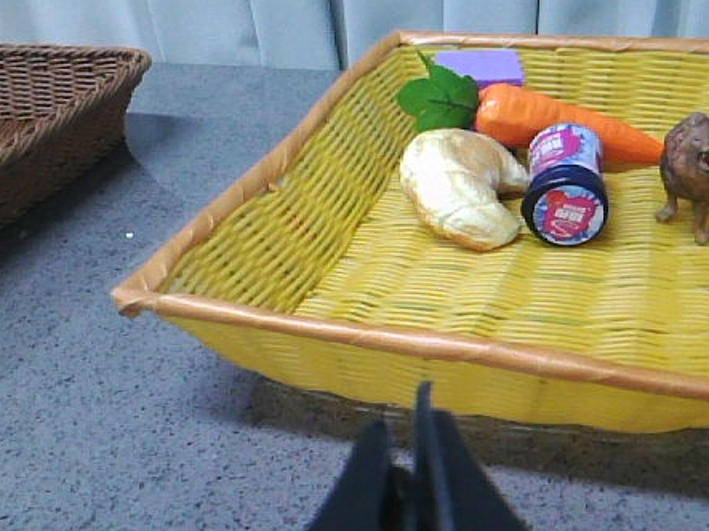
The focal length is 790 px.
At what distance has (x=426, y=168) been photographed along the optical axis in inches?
18.59

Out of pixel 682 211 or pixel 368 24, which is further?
pixel 368 24

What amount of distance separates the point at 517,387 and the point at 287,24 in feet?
1.860

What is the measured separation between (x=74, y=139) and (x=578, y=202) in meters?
0.357

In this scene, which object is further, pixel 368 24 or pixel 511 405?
pixel 368 24

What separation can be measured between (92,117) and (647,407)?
453 mm

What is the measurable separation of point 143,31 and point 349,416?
24.04 inches

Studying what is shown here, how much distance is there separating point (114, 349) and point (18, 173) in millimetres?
169

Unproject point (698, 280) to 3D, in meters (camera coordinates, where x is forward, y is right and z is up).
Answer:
(0.427, 0.190, -0.008)

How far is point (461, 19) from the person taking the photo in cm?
72.5

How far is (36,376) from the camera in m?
0.417

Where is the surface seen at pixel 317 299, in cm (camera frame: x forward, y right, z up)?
(43.3, -2.0, -1.9)

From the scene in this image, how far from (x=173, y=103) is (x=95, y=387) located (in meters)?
0.400

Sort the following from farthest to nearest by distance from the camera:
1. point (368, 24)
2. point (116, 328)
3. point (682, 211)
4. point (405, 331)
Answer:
point (368, 24) → point (682, 211) → point (116, 328) → point (405, 331)

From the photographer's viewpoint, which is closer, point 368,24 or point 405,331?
point 405,331

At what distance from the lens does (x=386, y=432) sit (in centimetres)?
10.6

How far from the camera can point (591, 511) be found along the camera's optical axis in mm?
314

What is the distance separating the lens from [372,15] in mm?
755

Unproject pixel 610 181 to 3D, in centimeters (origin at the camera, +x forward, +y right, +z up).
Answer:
(52.7, 17.4, 5.7)

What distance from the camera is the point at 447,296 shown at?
1.407 ft

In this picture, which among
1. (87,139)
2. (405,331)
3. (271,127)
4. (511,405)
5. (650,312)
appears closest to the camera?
(405,331)

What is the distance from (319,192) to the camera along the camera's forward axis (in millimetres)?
490

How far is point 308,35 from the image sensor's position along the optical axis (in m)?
0.779
